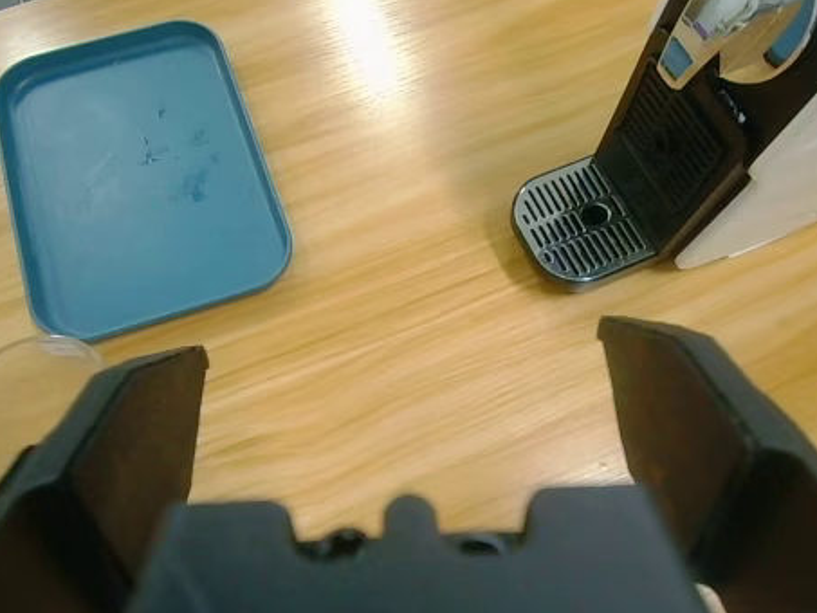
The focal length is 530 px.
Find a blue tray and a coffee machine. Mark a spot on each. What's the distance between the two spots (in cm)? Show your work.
Blue tray: at (143, 201), depth ~ 37.0 cm
Coffee machine: at (792, 83), depth ~ 22.2 cm
Offset across the image ~ 34.1 cm
Depth offset = 37.0 - 22.2 = 14.8 cm
Straight-line distance = sqrt(offset across the image**2 + depth offset**2) = sqrt(34.1**2 + 14.8**2) = 37.2 cm
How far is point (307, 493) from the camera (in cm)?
31.8
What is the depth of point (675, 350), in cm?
9.3
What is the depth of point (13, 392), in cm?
26.4
